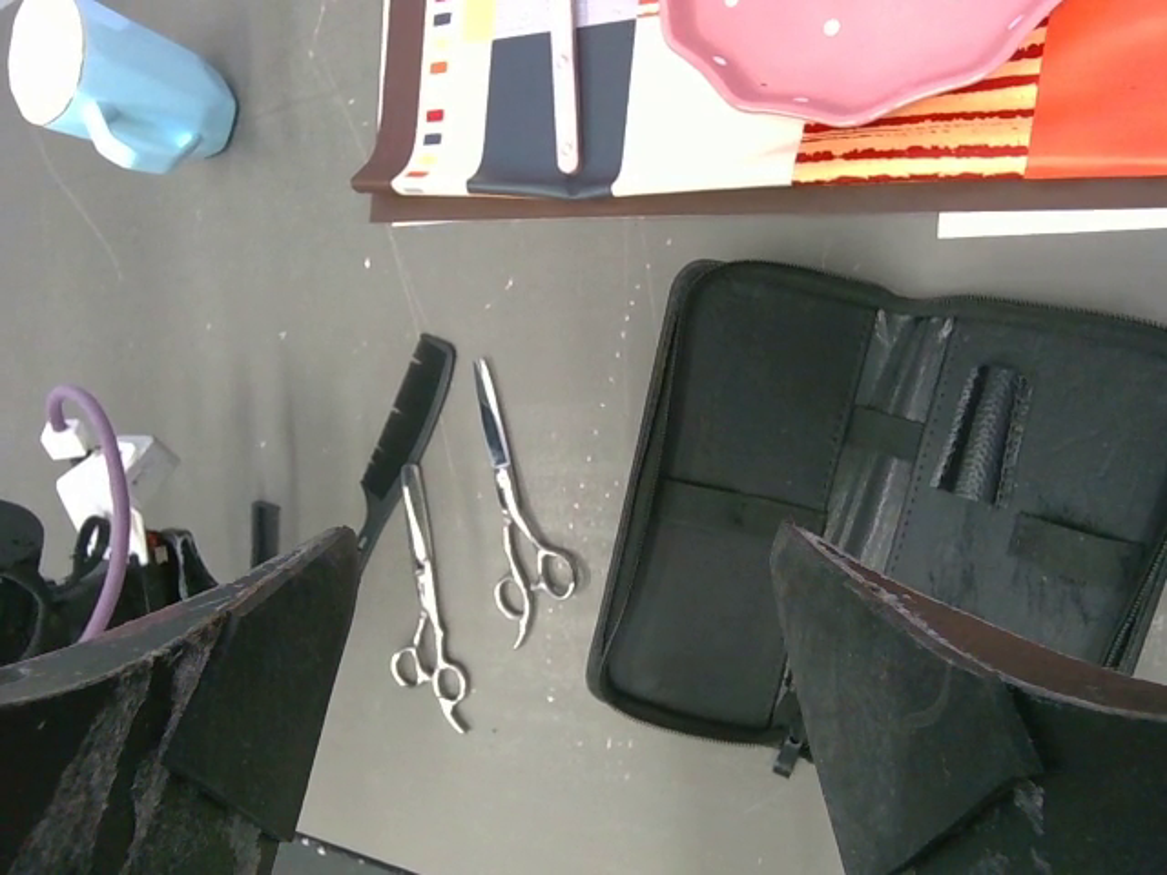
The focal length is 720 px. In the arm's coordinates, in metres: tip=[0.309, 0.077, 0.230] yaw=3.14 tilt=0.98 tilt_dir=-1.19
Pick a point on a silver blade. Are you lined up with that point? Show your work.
Silver blade: at (487, 400)
Going straight down, the gripper lands at: (785, 490)
Gap right in the picture ~ -0.174 m
Gap up in the picture ~ 0.047 m
Picture right, in the arm's axes = (cos(yaw), sin(yaw)) = (cos(3.14), sin(3.14)) = (-1.000, 0.002)
Picture up, in the arm's axes = (-sin(yaw), cos(yaw)) = (-0.002, -1.000)
Move = gap right * picture right + gap up * picture up = -0.174 * (-1.000, 0.002) + 0.047 * (-0.002, -1.000) = (0.174, -0.047) m
New position = tip + move = (0.309, 0.077) + (0.174, -0.047) = (0.483, 0.030) m
Distance to move = sqrt(0.174**2 + (-0.047)**2) = 0.180 m
Lined up (within 0.02 m)? 0.180 >= 0.02, so no
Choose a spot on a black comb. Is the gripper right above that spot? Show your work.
Black comb: at (423, 391)
Going straight down, the gripper lands at: (785, 490)
Gap right in the picture ~ -0.222 m
Gap up in the picture ~ 0.054 m
Picture right, in the arm's axes = (cos(yaw), sin(yaw)) = (cos(3.14), sin(3.14)) = (-1.000, 0.002)
Picture up, in the arm's axes = (-sin(yaw), cos(yaw)) = (-0.002, -1.000)
Move = gap right * picture right + gap up * picture up = -0.222 * (-1.000, 0.002) + 0.054 * (-0.002, -1.000) = (0.222, -0.054) m
New position = tip + move = (0.309, 0.077) + (0.222, -0.054) = (0.531, 0.023) m
Distance to move = sqrt(0.222**2 + (-0.054)**2) = 0.228 m
Lined up (within 0.02 m)? 0.228 >= 0.02, so no
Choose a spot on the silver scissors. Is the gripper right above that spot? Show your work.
Silver scissors: at (557, 575)
Going straight down, the gripper lands at: (785, 490)
Gap right in the picture ~ -0.130 m
Gap up in the picture ~ -0.053 m
Picture right, in the arm's axes = (cos(yaw), sin(yaw)) = (cos(3.14), sin(3.14)) = (-1.000, 0.002)
Picture up, in the arm's axes = (-sin(yaw), cos(yaw)) = (-0.002, -1.000)
Move = gap right * picture right + gap up * picture up = -0.130 * (-1.000, 0.002) + (-0.053) * (-0.002, -1.000) = (0.130, 0.053) m
New position = tip + move = (0.309, 0.077) + (0.130, 0.053) = (0.439, 0.130) m
Distance to move = sqrt(0.130**2 + 0.053**2) = 0.140 m
Lined up (within 0.02 m)? 0.140 >= 0.02, so no
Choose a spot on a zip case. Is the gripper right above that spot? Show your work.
Zip case: at (967, 442)
Going straight down, the gripper lands at: (785, 490)
Gap right in the picture ~ 0.076 m
Gap up in the picture ~ 0.023 m
Picture right, in the arm's axes = (cos(yaw), sin(yaw)) = (cos(3.14), sin(3.14)) = (-1.000, 0.002)
Picture up, in the arm's axes = (-sin(yaw), cos(yaw)) = (-0.002, -1.000)
Move = gap right * picture right + gap up * picture up = 0.076 * (-1.000, 0.002) + 0.023 * (-0.002, -1.000) = (-0.076, -0.023) m
New position = tip + move = (0.309, 0.077) + (-0.076, -0.023) = (0.233, 0.054) m
Distance to move = sqrt((-0.076)**2 + (-0.023)**2) = 0.079 m
Lined up (within 0.02 m)? 0.079 >= 0.02, so no
